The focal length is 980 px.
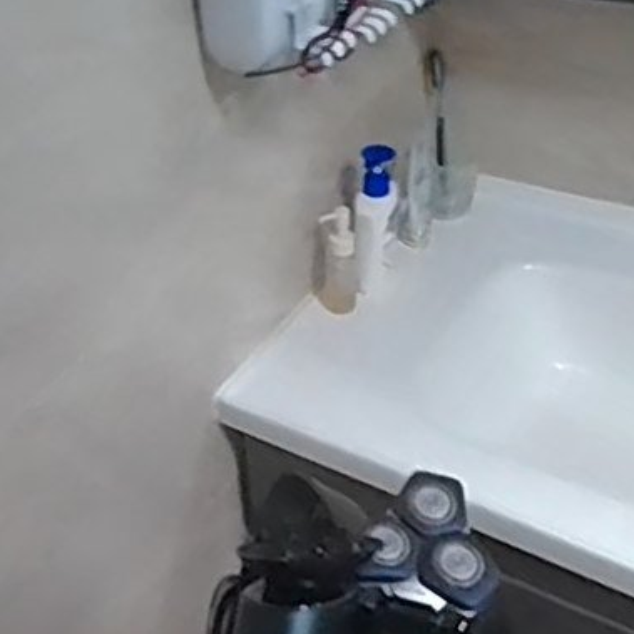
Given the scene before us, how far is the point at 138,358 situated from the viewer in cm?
83.4

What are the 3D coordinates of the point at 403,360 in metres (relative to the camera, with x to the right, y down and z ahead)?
(0.096, 0.047, 1.120)

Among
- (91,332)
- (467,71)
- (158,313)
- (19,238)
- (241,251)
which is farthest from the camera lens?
(467,71)

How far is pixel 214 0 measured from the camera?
0.777m

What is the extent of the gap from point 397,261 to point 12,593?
55.1cm

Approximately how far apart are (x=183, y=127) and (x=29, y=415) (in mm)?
269

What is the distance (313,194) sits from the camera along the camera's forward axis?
3.435 ft

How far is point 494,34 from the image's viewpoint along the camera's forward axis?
47.27 inches

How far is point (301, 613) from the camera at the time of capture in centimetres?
36.8

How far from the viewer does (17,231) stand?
669 millimetres

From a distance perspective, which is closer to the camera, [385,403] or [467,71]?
[385,403]

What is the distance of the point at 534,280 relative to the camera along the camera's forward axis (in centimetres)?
113.4

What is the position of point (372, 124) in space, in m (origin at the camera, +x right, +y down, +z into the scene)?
(0.063, -0.220, 1.119)

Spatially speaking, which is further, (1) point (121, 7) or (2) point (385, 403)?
(2) point (385, 403)

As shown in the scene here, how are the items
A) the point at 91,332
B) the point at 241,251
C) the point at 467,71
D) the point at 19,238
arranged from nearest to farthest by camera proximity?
the point at 19,238
the point at 91,332
the point at 241,251
the point at 467,71

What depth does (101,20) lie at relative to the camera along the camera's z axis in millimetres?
693

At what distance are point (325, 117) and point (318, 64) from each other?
270mm

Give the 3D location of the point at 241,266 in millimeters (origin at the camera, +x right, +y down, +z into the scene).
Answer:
(-74, -49, 956)

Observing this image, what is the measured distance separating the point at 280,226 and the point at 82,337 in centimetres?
31.3

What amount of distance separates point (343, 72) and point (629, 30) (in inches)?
13.70

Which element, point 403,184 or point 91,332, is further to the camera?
point 403,184

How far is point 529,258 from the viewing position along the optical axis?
3.719 ft

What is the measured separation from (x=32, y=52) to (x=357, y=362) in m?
0.565
